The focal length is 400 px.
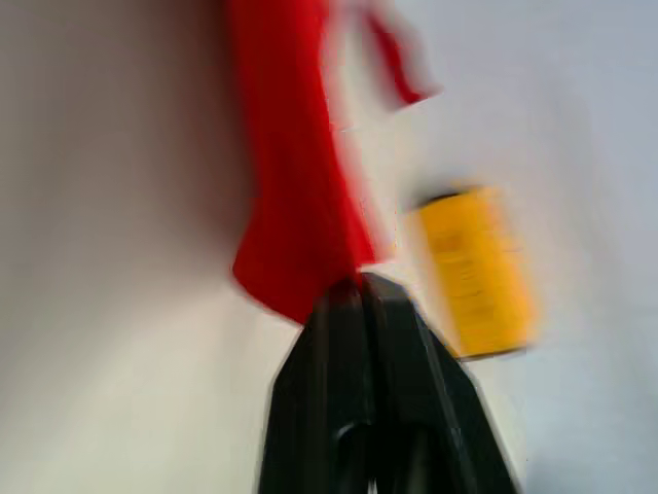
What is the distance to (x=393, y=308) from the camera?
7.2cm

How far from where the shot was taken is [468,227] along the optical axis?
46.4cm

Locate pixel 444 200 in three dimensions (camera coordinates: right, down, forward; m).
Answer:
(0.135, -0.052, 0.473)

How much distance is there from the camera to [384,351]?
6.5 cm

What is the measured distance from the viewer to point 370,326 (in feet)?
0.232

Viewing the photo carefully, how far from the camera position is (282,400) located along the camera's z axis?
6.1cm

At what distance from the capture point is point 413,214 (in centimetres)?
48.4

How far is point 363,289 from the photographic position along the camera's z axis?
0.277 feet

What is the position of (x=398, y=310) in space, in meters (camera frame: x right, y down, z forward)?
(0.012, 0.012, 0.072)

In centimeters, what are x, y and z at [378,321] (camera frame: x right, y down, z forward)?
(0.9, 1.3, 7.0)

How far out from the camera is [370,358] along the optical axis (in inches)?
2.57

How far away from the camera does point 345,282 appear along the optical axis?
86mm
